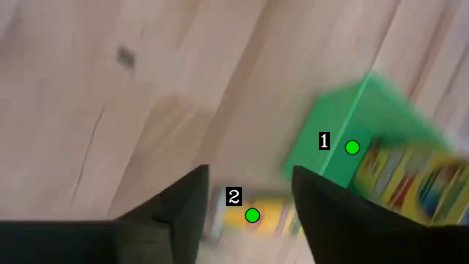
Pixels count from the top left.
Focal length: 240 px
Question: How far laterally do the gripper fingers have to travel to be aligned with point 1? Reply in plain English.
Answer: The left/right gap between the gripper fingers and point 1 measures 11.9cm right.

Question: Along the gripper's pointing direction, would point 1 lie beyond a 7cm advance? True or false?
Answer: true

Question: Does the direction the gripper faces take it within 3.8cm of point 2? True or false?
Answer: false

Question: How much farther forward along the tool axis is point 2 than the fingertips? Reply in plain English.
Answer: For the fingertips to be even with point 2, the arm must advance 6.8cm.

